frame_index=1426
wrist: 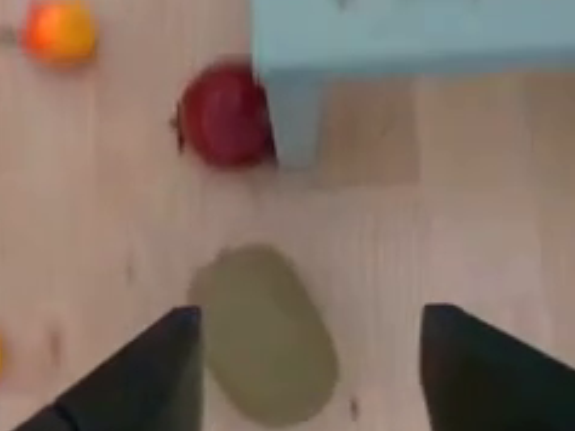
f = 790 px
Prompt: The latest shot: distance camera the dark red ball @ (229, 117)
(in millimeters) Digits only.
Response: 308

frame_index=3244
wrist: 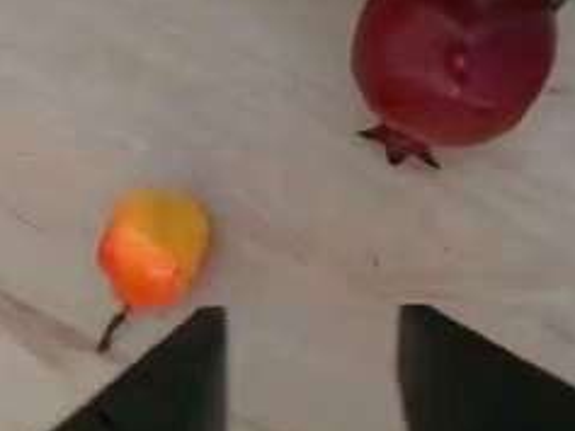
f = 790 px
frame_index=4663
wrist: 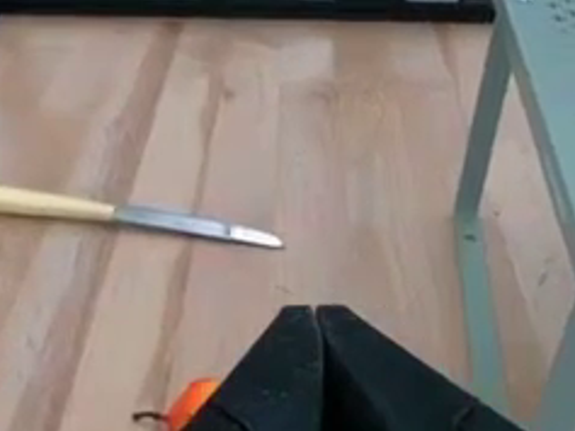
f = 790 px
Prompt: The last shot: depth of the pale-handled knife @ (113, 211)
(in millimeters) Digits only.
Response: 482

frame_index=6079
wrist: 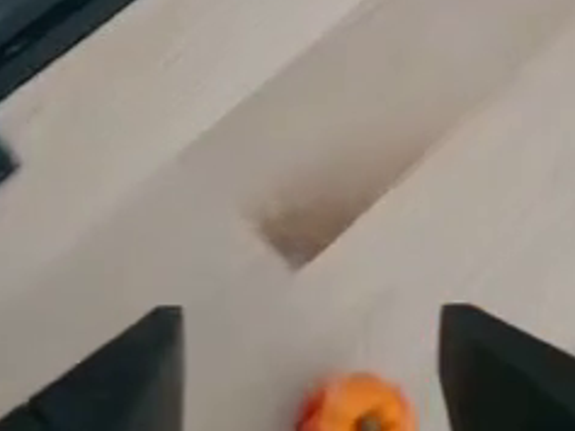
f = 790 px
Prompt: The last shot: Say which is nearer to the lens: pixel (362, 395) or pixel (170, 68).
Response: pixel (362, 395)

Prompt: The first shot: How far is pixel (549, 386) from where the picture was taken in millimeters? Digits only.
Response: 80

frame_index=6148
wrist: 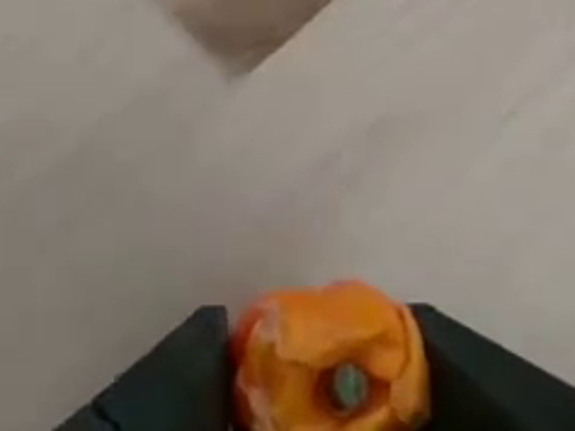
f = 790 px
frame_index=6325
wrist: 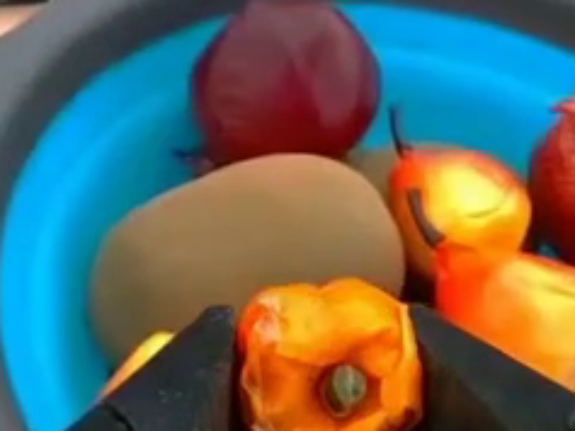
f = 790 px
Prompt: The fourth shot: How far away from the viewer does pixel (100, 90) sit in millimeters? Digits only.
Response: 223

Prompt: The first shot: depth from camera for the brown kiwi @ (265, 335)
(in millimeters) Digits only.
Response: 298

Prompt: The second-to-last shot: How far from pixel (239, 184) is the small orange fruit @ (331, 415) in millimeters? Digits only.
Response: 45

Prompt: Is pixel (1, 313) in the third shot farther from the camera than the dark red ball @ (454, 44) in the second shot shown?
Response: yes

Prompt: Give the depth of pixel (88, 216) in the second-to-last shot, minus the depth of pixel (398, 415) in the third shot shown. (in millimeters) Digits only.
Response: 49

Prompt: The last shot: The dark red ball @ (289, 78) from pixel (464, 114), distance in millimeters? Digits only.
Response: 61

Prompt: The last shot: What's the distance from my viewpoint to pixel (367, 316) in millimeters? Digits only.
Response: 93

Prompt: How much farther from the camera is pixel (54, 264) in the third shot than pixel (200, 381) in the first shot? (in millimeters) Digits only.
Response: 357

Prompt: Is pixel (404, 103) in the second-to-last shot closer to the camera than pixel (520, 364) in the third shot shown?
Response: yes

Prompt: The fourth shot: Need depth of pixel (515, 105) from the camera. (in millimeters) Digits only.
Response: 236

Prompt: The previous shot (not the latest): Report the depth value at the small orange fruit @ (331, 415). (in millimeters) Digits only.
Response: 90

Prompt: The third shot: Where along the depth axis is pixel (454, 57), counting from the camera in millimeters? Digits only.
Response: 693

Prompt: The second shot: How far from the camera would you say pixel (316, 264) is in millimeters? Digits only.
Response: 218

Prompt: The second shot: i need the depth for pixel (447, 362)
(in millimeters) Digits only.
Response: 87

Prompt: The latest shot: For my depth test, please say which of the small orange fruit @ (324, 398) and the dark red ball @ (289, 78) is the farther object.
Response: dark red ball

